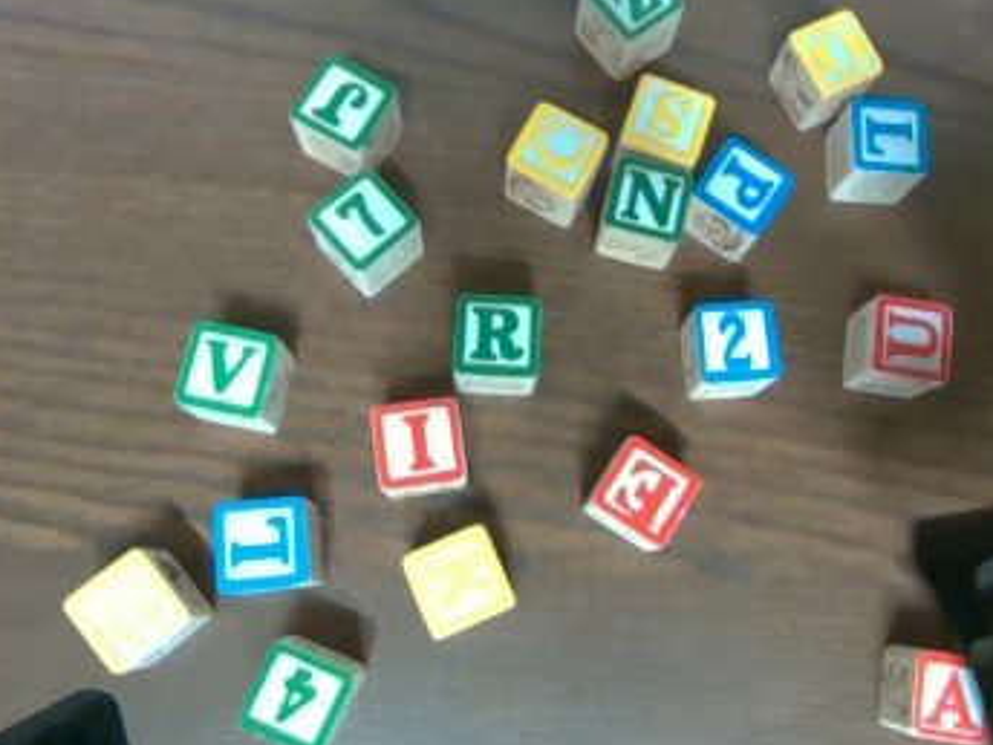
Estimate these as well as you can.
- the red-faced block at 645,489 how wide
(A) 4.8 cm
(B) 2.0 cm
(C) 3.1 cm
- (C)
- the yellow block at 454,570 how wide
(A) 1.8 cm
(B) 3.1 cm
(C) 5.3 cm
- (B)
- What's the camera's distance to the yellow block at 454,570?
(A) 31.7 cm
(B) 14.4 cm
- (A)
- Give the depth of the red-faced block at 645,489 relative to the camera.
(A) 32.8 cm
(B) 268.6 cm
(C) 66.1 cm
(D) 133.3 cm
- (A)
